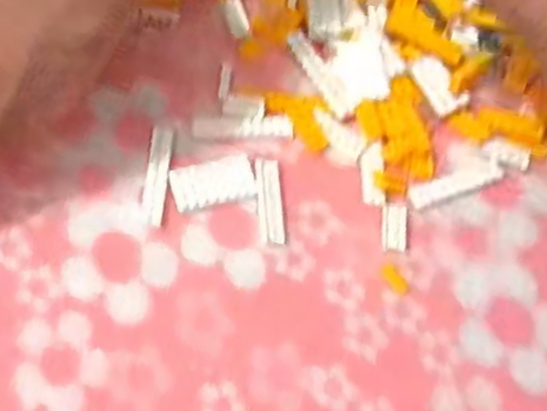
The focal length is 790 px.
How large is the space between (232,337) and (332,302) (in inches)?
1.57

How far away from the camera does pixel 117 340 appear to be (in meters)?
0.28

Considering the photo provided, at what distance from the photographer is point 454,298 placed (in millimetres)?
321

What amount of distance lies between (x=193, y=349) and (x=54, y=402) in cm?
5.2

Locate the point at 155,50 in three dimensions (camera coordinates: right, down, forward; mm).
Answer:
(-49, -64, 317)

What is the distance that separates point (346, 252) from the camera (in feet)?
1.03

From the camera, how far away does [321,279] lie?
309 mm

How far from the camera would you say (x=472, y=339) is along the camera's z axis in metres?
0.32

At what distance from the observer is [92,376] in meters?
0.28

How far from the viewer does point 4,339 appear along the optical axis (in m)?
0.27

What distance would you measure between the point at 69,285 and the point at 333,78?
5.25 inches

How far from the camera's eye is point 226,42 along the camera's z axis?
12.77 inches

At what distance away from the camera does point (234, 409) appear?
287 millimetres

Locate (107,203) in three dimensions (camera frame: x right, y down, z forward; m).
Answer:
(-0.063, -0.001, 0.295)

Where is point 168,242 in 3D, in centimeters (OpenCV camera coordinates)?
(-4.0, 1.3, 29.6)
